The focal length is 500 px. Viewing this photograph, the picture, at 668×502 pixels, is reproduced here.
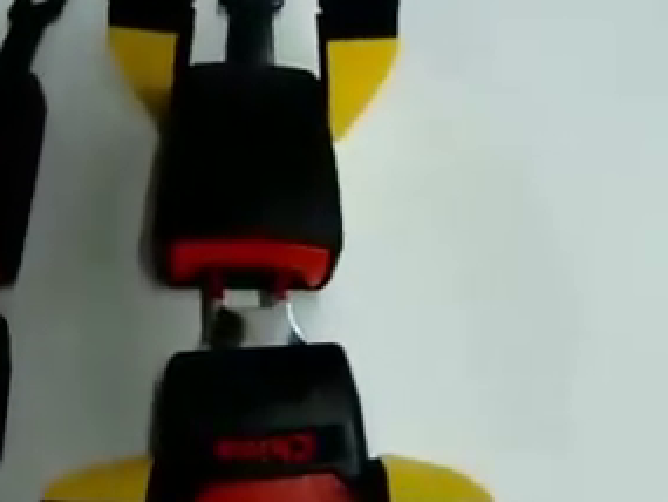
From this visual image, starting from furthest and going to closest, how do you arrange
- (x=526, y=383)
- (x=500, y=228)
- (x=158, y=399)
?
1. (x=500, y=228)
2. (x=526, y=383)
3. (x=158, y=399)

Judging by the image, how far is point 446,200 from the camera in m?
0.178

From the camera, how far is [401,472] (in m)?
0.097

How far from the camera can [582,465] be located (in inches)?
5.83

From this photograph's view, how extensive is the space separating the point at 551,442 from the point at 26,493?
16.6 cm

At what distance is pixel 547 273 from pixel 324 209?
0.096 m

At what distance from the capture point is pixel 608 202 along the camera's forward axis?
0.197m

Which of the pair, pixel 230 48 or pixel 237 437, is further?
pixel 230 48

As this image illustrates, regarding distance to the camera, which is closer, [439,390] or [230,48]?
[439,390]

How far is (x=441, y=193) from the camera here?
7.04 inches

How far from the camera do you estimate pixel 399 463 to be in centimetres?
10.3

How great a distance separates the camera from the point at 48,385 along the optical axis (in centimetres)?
12.4

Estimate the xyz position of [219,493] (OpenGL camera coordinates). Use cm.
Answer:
(-2.4, -5.4, -9.8)

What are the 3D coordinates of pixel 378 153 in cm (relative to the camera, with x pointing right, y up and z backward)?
(1.7, 3.5, -18.0)

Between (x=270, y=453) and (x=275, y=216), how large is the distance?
0.059 metres

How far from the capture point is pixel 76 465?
117 mm

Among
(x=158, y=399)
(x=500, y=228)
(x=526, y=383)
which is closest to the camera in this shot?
(x=158, y=399)

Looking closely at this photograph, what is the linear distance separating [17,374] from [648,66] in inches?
14.26

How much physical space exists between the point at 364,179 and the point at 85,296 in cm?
10.2

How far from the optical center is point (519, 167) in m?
0.192

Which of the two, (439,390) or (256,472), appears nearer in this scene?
(256,472)

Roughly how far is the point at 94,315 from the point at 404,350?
9.6 centimetres

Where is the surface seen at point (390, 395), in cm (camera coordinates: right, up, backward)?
(1.8, -4.3, -14.6)
